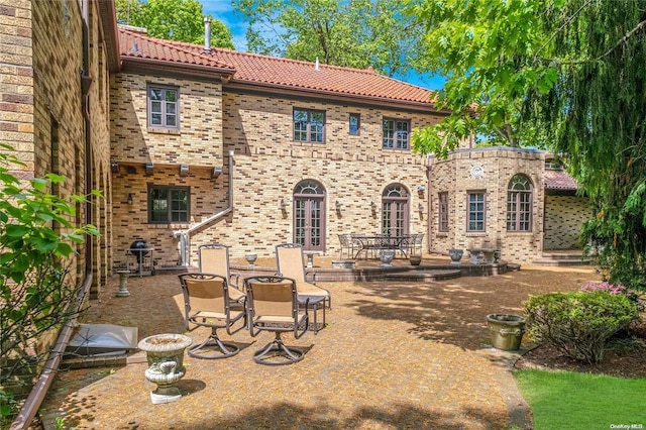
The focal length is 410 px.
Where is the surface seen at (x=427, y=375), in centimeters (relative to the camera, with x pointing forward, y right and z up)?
(504, 127, -196)

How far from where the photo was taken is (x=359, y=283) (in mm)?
12508

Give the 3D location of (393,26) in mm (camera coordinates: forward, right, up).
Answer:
(28766, 4872, 13073)

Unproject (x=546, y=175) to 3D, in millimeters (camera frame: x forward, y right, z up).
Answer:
(21000, 11335, 2021)

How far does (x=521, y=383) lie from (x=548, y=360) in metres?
1.09

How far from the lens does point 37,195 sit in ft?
6.67

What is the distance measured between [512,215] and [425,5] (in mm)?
13514

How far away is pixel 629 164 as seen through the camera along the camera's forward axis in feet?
17.9

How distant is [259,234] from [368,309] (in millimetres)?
8177

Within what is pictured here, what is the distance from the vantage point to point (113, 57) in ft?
40.3

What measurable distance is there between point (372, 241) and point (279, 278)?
12563 millimetres

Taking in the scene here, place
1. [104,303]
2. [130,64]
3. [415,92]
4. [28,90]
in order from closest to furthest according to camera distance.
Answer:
[28,90] → [104,303] → [130,64] → [415,92]

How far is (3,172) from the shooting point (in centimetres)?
211

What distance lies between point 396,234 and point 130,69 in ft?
39.7

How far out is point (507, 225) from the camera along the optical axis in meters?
17.1

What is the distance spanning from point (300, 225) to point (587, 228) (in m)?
12.0

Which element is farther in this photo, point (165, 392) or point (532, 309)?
point (532, 309)

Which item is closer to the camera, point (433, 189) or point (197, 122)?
point (197, 122)

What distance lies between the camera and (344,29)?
27375mm

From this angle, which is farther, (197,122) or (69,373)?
(197,122)

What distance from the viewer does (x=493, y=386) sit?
15.6ft

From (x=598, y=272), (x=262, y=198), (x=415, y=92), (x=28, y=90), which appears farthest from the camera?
(x=415, y=92)

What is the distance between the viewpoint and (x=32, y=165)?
3.77 m
